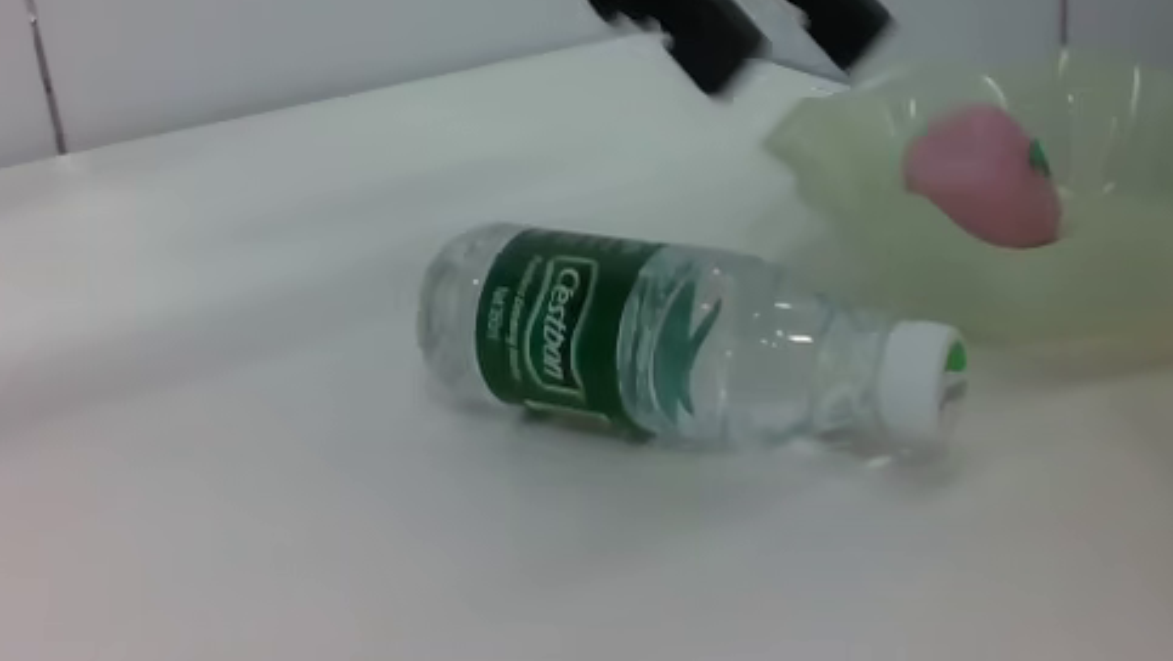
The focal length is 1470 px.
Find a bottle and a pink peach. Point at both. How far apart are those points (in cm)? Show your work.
Bottle: at (656, 341), depth ≈ 44.1 cm
Pink peach: at (984, 173), depth ≈ 56.8 cm
Gap across the image ≈ 13.4 cm
Depth gap = 56.8 - 44.1 = 12.7 cm
Total distance = √(gap across the image² + depth gap²) = √(13.4² + 12.7²) = 18.5 cm
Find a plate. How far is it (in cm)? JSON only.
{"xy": [1142, 212], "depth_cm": 61.7}
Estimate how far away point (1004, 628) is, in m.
0.37
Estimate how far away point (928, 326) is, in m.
0.43
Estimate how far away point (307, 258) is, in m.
0.66
